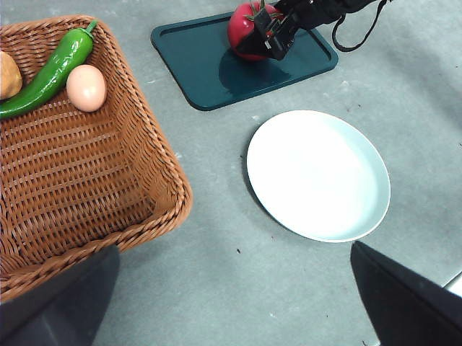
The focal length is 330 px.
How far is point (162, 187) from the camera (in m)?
0.336
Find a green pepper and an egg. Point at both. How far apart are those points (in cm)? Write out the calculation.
Green pepper: at (74, 48), depth ≈ 37.8 cm
Egg: at (85, 84), depth ≈ 36.9 cm
Difference in the image plane ≈ 4.7 cm
Depth difference = 37.8 - 36.9 = 0.9 cm
Distance = sqrt(difference in the image plane^2 + depth difference^2) = sqrt(4.7^2 + 0.9^2) = 4.8 cm
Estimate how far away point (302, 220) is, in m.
0.390
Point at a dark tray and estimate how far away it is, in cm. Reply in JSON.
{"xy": [214, 78], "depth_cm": 47.1}
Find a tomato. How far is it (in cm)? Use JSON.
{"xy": [241, 25], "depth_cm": 45.3}
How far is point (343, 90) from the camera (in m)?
0.519
